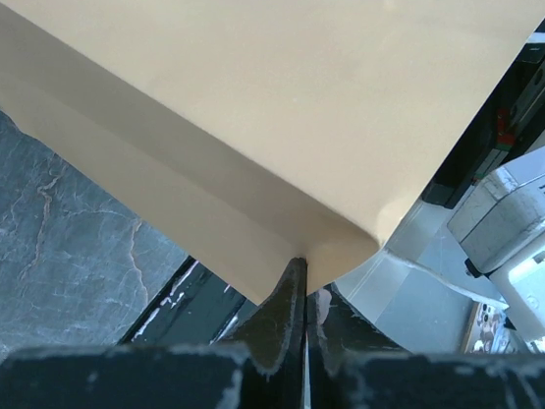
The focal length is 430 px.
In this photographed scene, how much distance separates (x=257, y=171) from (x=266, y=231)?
1.14 inches

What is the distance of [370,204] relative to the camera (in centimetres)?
10.6

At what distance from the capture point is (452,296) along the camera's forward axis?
1.933 feet

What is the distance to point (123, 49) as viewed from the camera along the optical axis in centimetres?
12.5

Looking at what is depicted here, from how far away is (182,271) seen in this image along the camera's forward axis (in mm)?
357

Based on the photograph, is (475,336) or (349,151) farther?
(475,336)

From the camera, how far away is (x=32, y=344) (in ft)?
0.969

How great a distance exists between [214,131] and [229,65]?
2.1 centimetres

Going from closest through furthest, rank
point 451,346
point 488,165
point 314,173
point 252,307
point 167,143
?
1. point 314,173
2. point 167,143
3. point 488,165
4. point 252,307
5. point 451,346

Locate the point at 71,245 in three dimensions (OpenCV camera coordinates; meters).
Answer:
(-0.139, 0.028, 0.308)

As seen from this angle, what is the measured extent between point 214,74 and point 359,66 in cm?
4.1

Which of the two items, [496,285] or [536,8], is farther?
[496,285]

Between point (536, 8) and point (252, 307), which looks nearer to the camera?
point (536, 8)

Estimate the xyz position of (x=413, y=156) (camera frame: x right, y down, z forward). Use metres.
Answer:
(0.038, -0.013, 0.112)

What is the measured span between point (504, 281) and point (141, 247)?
10.36 inches

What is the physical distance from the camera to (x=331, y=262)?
0.123 metres

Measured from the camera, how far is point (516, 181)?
12.9 centimetres

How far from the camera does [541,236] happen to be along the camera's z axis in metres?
0.132

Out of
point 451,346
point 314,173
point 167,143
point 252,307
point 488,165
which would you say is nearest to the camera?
point 314,173

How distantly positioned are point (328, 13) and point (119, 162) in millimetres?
102

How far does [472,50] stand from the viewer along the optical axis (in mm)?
124

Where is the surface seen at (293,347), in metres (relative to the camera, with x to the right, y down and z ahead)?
(0.004, 0.025, 0.075)

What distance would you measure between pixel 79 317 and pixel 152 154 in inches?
8.25
